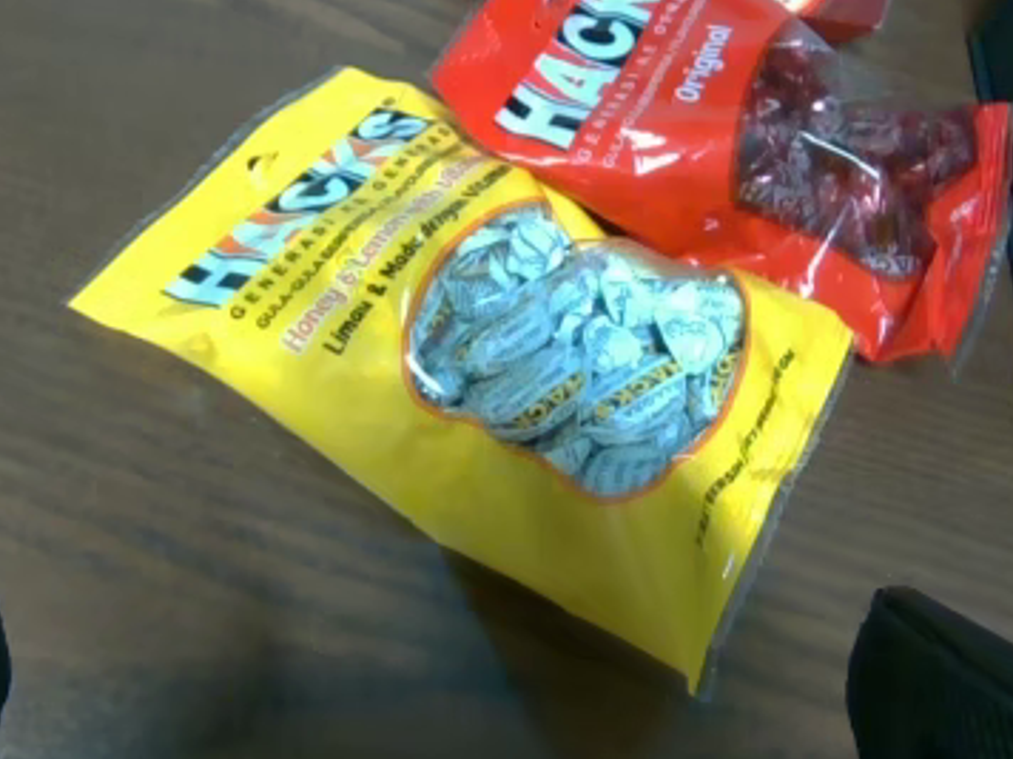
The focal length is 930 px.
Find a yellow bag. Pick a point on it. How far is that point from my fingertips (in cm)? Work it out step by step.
Where the fingertips would meet: at (413, 632), depth ~ 9.5 cm
Yellow bag: at (581, 388), depth ~ 18.8 cm
Forward = object depth - fingertip depth = 18.8 - 9.5 = 9.3 cm
Right of the fingertips ~ 3.3 cm
Down from the fingertips ~ -1.7 cm
Total distance = sqrt(forward**2 + right**2 + down**2) = sqrt(9.3**2 + 3.3**2 + (-1.7)**2) = 10.0 cm
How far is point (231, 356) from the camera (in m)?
0.207
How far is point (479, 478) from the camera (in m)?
0.193
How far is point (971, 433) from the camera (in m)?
0.247
